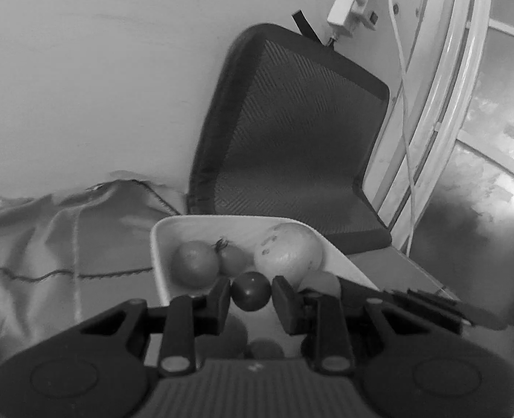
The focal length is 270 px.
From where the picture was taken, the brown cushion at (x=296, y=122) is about 361 millimetres away.
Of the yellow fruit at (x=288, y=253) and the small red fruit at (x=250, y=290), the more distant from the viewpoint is the yellow fruit.
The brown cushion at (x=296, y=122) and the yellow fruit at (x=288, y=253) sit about 206 millimetres from each other.
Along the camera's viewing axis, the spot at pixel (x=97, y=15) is 185 millimetres out.
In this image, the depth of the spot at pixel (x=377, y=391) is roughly 43 millimetres.
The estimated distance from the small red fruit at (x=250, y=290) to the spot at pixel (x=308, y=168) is 314 millimetres.
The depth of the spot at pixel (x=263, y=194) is 396 millimetres.
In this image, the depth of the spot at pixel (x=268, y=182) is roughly 395 millimetres.
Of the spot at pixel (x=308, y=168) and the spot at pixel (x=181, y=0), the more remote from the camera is the spot at pixel (x=308, y=168).
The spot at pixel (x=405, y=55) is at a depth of 439 millimetres.
